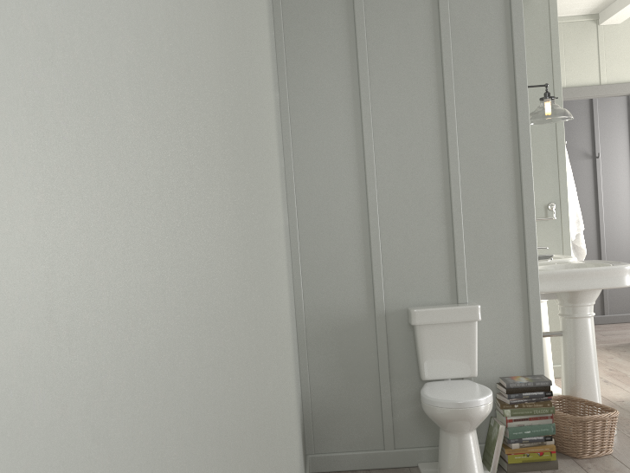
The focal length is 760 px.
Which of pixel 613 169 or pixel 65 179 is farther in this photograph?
pixel 613 169

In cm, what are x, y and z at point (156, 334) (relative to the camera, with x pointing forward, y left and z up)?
(50, 11, -7)

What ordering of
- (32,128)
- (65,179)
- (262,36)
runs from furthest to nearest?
(262,36)
(65,179)
(32,128)

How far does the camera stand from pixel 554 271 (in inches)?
153

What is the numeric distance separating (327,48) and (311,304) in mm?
1234

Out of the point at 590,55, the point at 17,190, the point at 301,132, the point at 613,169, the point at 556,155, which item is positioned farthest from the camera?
the point at 613,169

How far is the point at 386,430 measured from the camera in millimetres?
3717

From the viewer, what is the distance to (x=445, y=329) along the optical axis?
3.61m

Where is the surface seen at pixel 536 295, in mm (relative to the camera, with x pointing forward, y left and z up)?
(3710, -1061, -286)

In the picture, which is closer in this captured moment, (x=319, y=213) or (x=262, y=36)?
(x=262, y=36)

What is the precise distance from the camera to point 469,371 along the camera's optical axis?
3615mm

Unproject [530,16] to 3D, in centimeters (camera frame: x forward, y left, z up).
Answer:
(546, -151, 153)

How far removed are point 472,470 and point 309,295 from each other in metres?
1.10

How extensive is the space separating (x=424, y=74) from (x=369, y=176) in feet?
1.79

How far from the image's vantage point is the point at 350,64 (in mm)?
3701

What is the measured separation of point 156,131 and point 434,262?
10.6ft

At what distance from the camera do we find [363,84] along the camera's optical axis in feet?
12.1

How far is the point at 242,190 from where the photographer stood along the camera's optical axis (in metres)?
1.26

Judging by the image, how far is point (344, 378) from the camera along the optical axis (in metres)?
3.72

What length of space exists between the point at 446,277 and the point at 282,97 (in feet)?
3.85

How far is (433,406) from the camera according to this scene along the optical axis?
3.28m

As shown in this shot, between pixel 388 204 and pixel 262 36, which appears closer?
pixel 262 36

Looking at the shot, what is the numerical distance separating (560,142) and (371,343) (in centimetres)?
256
